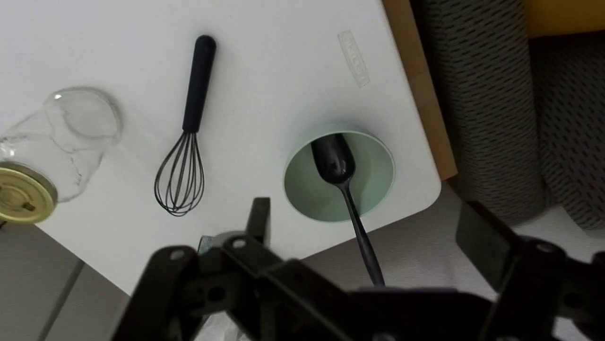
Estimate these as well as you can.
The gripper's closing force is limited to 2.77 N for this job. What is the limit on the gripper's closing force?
The closing force is limited to 2.77 N.
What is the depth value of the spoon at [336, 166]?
about 47.4 centimetres
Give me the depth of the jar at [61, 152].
about 33.8 centimetres
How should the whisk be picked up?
By its handle, without squeezing the wires
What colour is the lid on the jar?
The jar's lid is gold.
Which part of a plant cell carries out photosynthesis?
The chloroplast
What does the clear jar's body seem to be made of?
Clear glass
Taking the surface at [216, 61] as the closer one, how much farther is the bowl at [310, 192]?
about 7.9 centimetres
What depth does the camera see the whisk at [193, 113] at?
about 44.2 centimetres
